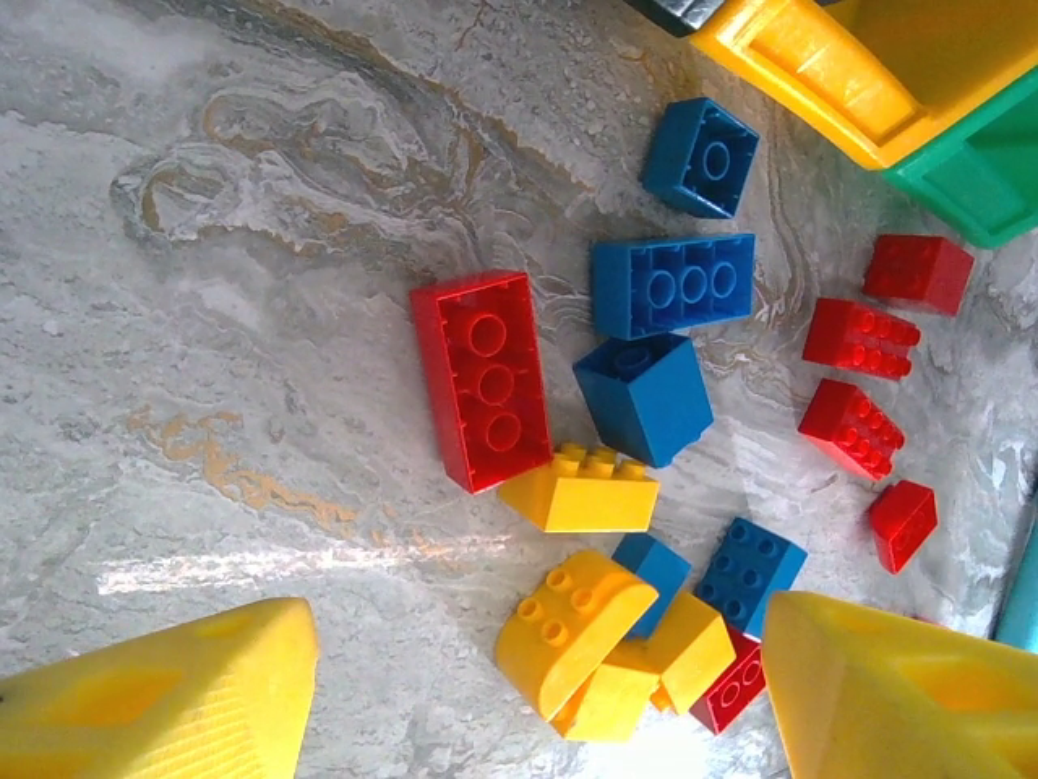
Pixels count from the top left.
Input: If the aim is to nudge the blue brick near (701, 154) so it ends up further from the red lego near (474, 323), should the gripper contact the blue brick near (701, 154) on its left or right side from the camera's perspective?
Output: left
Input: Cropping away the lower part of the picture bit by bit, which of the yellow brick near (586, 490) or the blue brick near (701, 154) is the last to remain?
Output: the blue brick
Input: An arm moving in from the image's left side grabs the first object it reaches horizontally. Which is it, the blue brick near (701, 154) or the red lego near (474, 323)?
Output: the red lego
